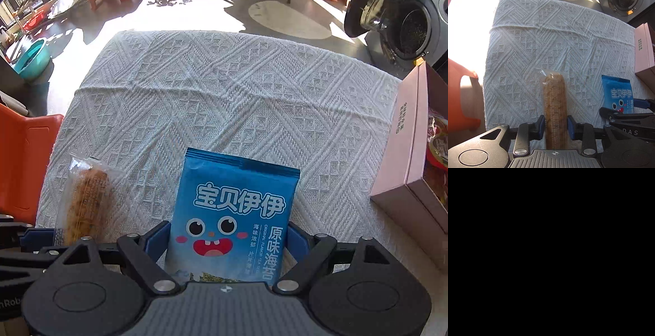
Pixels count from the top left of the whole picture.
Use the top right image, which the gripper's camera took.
How far away from the viewer does the white cloth-covered table at pixel (x=548, y=38) sit (inches)?
Answer: 7.8 in
Nearer to camera: the surface at (x=621, y=142), or the surface at (x=469, y=29)?
Answer: the surface at (x=621, y=142)
Let me know the depth of the surface at (x=608, y=59). I need it in inches.
Answer: 9.0 in
What's the straight distance from the white cloth-covered table at pixel (x=548, y=38) over to the surface at (x=469, y=29) (inches)?
Answer: 34.3 in
how far between the surface at (x=551, y=99) and the surface at (x=621, y=142)
I need it in inches.
Answer: 3.7 in
